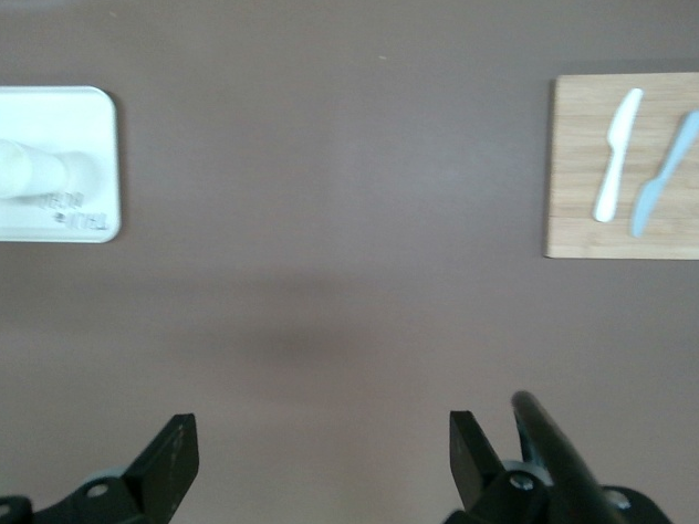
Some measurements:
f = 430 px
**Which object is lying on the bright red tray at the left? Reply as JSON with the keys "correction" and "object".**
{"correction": "The tray at the left is white, not red.", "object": "a white, cup-like object"}

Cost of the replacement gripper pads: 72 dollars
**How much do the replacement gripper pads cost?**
The replacement gripper pads cost 72 dollars.

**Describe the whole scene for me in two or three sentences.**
The camera looks down on a plain grey-brown surface, with the black parts of a gripper at the bottom edge. On the left is a white tray with a white, cup-like object on it and some grey lettering. On the right is a light wooden board holding a white knife and a pale blue knife.

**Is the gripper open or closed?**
It's open.

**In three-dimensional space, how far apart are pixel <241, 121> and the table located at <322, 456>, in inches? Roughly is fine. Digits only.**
20

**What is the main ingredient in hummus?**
Chickpeas.

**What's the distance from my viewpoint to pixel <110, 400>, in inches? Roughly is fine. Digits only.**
26

